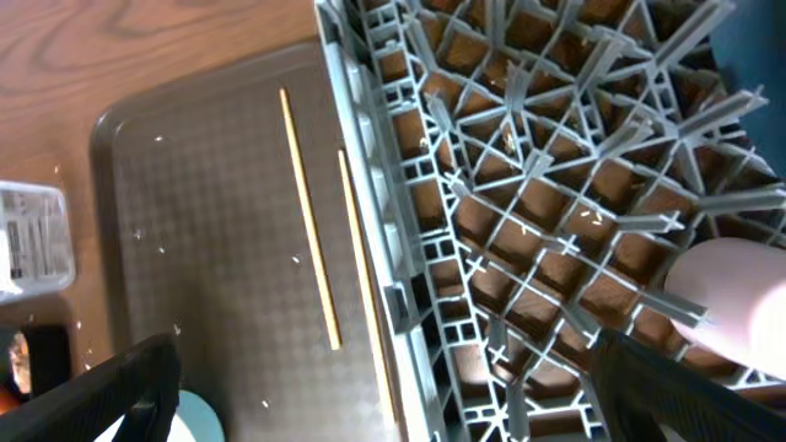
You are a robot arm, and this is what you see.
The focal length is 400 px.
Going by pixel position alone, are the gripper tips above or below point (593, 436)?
above
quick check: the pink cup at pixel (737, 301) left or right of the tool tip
right
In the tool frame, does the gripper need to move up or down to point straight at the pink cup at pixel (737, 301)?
down
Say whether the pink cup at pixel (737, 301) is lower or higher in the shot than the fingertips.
higher
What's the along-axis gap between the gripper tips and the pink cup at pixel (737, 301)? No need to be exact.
4 inches
